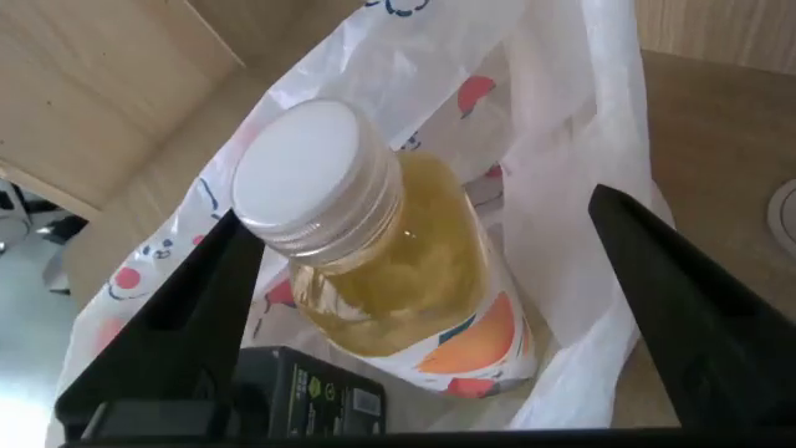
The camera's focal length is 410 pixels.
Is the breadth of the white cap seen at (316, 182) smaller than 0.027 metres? no
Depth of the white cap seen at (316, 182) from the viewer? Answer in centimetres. about 9.4 centimetres
